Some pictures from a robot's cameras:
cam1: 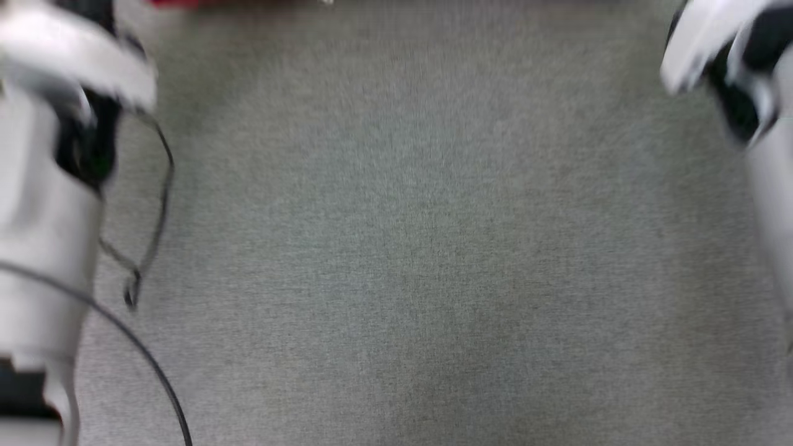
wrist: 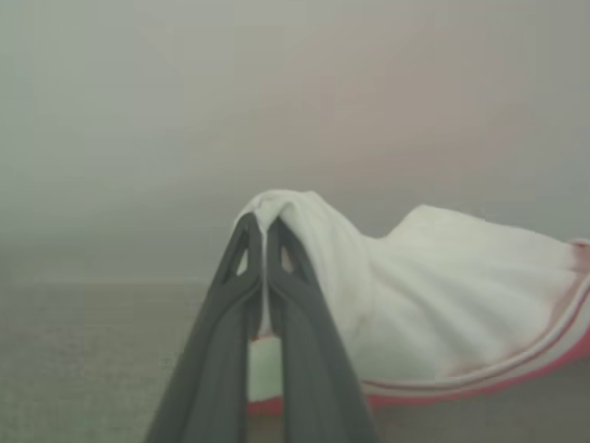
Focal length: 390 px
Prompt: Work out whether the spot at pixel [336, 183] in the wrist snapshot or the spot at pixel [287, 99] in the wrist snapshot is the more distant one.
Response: spot at pixel [336, 183] in the wrist snapshot

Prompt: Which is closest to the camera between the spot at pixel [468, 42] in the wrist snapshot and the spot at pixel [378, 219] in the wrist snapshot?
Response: spot at pixel [468, 42] in the wrist snapshot

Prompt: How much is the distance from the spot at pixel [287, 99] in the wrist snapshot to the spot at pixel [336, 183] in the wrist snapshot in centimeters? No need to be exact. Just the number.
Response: 11

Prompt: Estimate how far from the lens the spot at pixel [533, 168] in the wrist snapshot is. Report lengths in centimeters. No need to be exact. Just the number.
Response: 42

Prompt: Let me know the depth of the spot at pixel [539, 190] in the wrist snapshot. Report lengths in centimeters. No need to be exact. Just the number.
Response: 44

